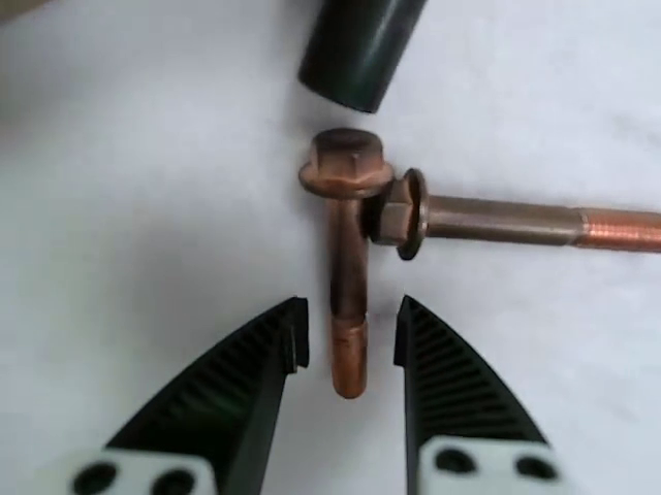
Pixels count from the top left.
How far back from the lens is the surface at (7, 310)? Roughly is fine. roughly 14 centimeters
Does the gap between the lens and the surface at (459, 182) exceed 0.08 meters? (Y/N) Y
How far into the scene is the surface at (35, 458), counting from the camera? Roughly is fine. roughly 16 centimeters
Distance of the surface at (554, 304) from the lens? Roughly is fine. roughly 13 centimeters
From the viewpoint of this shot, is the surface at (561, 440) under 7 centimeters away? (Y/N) N
